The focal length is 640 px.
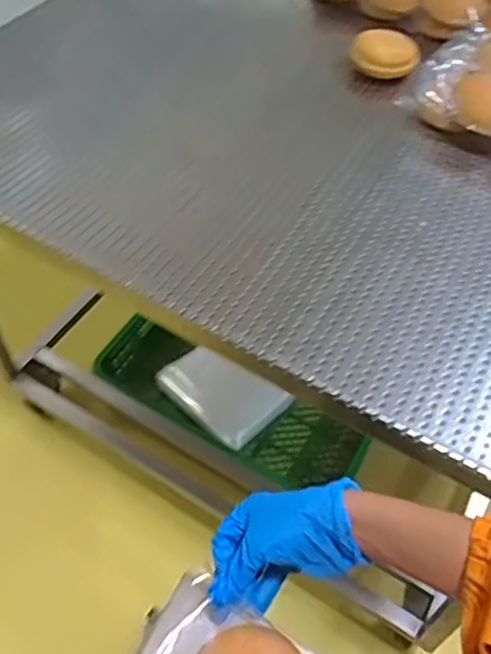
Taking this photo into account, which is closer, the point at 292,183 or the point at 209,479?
the point at 292,183

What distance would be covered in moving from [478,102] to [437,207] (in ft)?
0.488

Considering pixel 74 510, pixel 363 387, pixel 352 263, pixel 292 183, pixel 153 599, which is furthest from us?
pixel 74 510

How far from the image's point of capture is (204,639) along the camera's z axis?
22.04 inches

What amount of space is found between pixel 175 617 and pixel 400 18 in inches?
37.73

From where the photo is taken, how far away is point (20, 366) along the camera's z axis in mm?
1434

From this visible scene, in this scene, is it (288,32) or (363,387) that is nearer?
(363,387)

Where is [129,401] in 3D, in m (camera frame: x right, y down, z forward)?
(-0.249, 0.155, 1.413)

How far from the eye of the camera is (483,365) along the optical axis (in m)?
0.654

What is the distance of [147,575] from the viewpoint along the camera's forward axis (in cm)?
131.5

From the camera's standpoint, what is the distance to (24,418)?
148.4cm

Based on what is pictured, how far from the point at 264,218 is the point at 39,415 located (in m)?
0.705

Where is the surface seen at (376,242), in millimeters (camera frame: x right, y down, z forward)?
(156, -100, 750)

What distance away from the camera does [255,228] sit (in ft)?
3.806

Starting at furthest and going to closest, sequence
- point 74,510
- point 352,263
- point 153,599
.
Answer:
point 74,510 → point 153,599 → point 352,263

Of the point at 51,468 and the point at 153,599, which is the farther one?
the point at 51,468

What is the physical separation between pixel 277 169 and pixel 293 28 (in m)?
0.499

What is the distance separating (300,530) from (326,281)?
0.300 m

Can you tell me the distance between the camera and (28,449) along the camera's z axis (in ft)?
4.854

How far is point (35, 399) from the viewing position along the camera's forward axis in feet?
4.664

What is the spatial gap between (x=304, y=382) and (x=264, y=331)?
7.0cm

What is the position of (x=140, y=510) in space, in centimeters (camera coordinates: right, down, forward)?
(-21.7, 37.4, 139.1)

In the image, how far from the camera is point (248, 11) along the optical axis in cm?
139.6
